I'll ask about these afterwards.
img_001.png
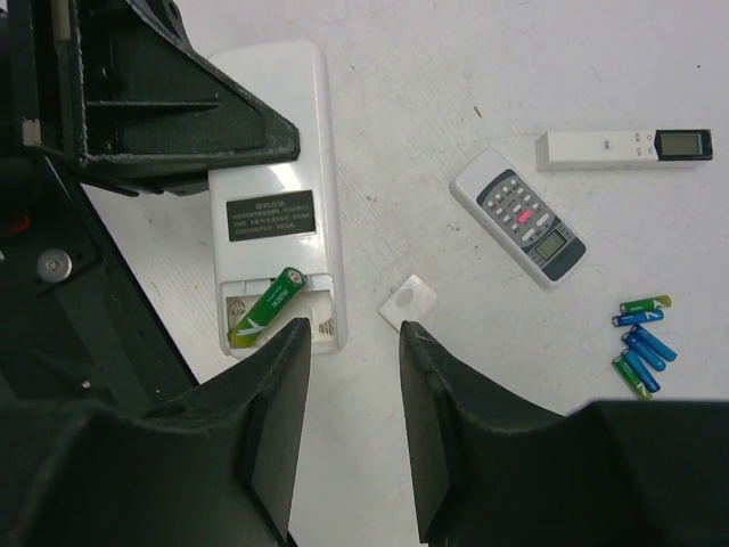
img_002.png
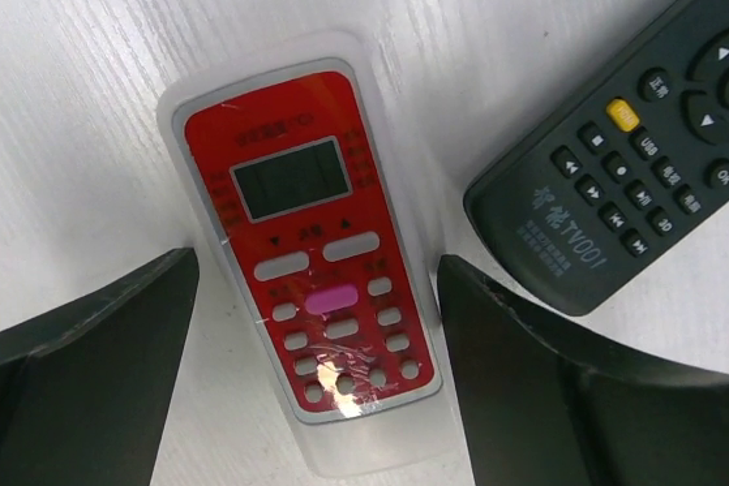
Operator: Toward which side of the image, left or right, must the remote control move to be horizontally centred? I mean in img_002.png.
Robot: left
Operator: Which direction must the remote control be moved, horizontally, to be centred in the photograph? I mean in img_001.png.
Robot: left
